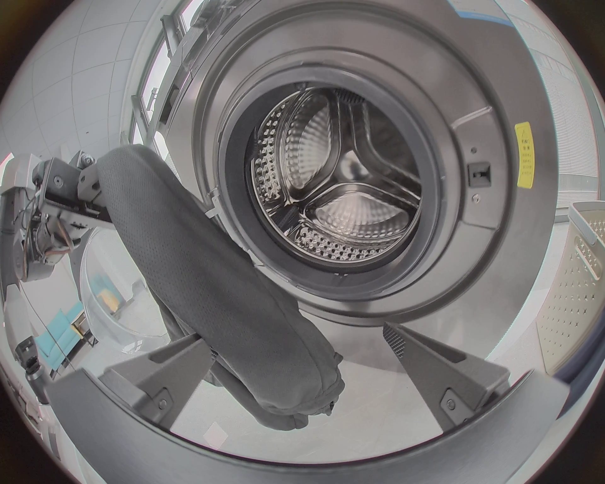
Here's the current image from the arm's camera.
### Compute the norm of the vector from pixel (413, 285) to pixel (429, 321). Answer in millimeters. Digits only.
77

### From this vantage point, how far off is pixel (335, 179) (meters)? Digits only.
0.446

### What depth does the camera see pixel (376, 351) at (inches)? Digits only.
11.7

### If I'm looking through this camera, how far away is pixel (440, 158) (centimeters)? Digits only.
10.2

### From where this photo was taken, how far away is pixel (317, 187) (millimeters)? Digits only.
495

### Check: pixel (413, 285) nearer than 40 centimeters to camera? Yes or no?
yes

